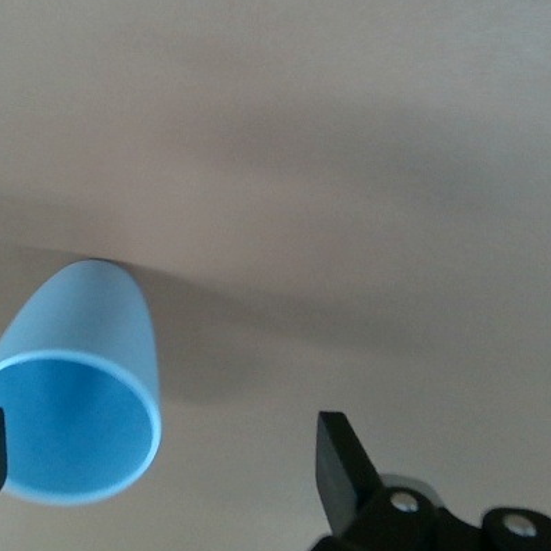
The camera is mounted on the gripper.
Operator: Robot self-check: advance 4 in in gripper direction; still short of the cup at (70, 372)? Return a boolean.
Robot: true
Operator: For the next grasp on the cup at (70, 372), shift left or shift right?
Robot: The answer is left.
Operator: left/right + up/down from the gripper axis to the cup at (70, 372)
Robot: Move 2.3 in left and 1.2 in down.
